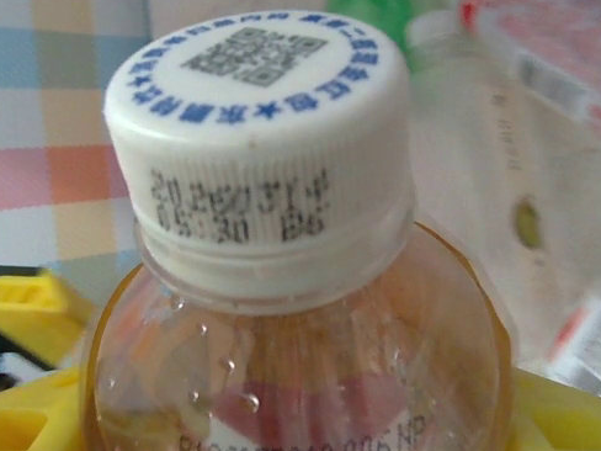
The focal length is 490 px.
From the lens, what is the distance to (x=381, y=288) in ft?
0.23

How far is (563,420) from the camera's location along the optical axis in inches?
2.84

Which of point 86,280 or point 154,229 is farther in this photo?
point 86,280

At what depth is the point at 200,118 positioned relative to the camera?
5.5cm

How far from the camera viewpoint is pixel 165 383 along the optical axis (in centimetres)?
6.4

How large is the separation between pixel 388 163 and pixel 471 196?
0.23 meters

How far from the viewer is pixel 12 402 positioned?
73 millimetres

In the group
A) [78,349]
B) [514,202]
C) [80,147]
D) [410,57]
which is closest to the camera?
[78,349]

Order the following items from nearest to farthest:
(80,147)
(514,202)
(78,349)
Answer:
(78,349) → (514,202) → (80,147)

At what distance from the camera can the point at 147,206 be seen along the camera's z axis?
6.1 centimetres

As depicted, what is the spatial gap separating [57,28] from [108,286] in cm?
40.8

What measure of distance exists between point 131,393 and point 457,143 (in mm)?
246

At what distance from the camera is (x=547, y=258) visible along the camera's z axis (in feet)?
0.90

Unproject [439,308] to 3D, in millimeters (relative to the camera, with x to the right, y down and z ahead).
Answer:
(20, 12, 73)

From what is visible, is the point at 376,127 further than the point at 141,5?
No

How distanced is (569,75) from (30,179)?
70.8 centimetres

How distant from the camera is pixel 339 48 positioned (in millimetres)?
65

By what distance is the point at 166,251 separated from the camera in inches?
2.54

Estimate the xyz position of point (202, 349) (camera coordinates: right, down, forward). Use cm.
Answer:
(-1.3, 1.7, 6.5)

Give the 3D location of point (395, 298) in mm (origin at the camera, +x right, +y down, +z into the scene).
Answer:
(14, 10, 70)

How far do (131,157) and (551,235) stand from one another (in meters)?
0.28

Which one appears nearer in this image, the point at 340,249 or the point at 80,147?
the point at 340,249

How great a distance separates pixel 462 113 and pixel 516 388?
219 millimetres
